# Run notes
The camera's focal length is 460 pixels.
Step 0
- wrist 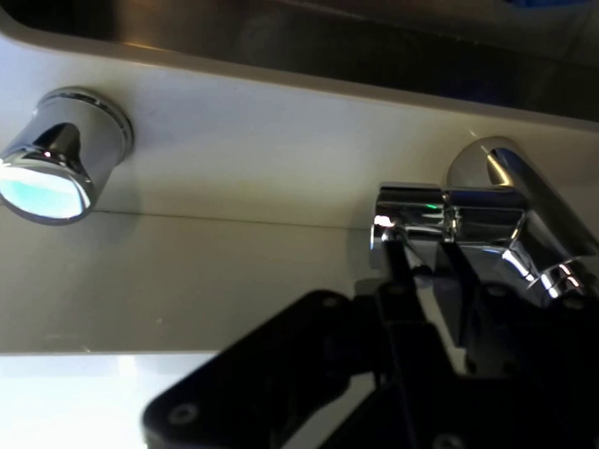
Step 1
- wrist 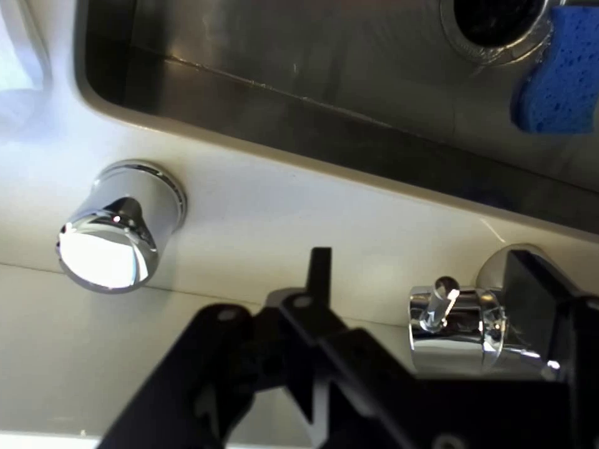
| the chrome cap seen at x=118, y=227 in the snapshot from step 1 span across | 1.5 in. |
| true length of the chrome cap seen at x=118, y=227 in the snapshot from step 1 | 2.7 in. |
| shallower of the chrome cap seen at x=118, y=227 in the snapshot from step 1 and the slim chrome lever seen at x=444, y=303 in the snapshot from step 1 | The chrome cap. |
